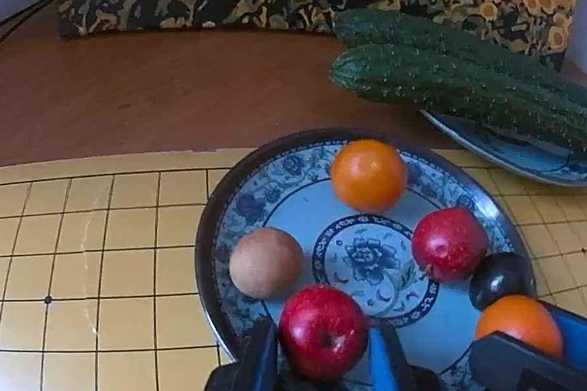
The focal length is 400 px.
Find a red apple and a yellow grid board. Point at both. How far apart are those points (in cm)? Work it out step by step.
Red apple: at (324, 328), depth ≈ 11.9 cm
Yellow grid board: at (51, 310), depth ≈ 13.3 cm
Difference in the image plane ≈ 10.9 cm
Depth difference = 13.3 - 11.9 = 1.4 cm
Total distance = sqrt(difference in the image plane^2 + depth difference^2) = sqrt(10.9^2 + 1.4^2) = 11.0 cm
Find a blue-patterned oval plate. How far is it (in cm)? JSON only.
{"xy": [534, 157], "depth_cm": 24.4}
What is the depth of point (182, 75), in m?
0.244
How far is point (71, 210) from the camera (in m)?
0.161
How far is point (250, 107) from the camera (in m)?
0.233
